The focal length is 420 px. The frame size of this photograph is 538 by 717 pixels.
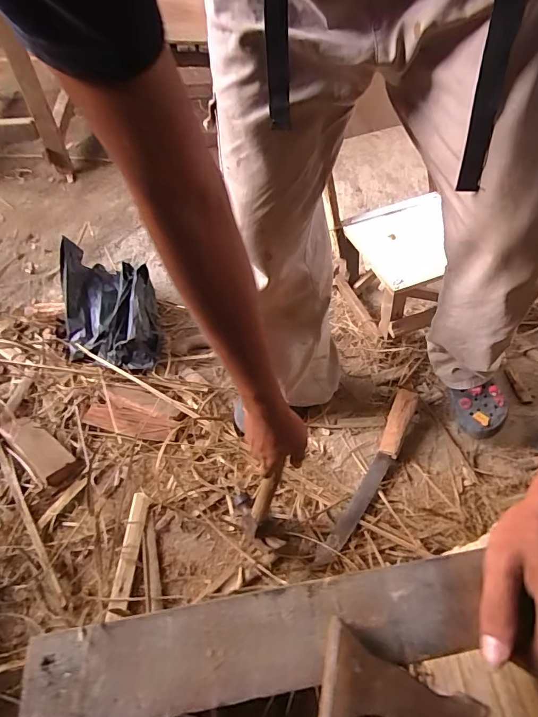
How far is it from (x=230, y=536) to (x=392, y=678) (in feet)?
1.79

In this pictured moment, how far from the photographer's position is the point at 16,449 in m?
0.86

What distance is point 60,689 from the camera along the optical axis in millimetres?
265

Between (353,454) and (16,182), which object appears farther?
(16,182)

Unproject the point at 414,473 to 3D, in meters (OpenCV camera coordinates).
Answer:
(0.289, 0.228, 0.803)

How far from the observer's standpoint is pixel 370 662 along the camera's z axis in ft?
0.81

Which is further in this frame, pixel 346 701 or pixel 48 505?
pixel 48 505

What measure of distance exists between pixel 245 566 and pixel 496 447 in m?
0.55

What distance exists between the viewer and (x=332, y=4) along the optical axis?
1.349ft

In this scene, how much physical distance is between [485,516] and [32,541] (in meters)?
0.81

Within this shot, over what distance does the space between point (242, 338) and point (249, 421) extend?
0.471 ft

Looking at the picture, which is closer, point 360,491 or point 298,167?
point 298,167

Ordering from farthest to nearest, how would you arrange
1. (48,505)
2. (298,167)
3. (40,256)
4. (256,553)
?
(40,256) → (48,505) → (256,553) → (298,167)

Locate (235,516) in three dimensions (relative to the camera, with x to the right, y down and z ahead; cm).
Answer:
(-6.0, 29.1, 77.1)

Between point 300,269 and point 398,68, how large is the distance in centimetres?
29.7

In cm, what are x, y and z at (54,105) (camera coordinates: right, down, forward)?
(-79.9, -95.2, 161.5)

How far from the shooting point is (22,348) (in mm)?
1071

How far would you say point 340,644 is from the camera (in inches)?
9.95

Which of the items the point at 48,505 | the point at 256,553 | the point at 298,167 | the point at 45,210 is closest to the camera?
the point at 298,167

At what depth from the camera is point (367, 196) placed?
1429 millimetres

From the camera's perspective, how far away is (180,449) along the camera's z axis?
87.3 cm

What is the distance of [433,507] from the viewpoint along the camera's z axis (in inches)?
29.84

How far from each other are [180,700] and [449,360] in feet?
2.38
